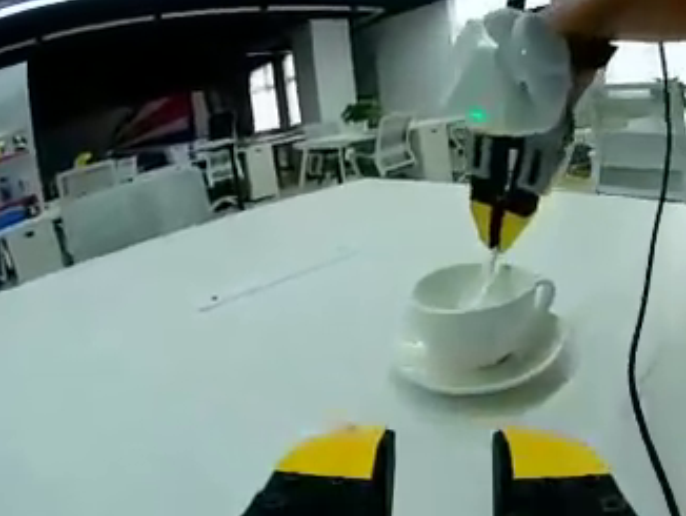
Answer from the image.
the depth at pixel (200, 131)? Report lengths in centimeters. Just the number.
551
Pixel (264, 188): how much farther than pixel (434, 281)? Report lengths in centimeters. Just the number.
520
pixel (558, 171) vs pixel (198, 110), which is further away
pixel (198, 110)
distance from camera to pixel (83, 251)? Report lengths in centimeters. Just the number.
108
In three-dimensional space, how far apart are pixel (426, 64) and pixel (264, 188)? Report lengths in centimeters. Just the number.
284
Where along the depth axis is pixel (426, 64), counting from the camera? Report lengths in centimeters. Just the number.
578
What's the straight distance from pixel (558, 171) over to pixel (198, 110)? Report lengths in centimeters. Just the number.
587
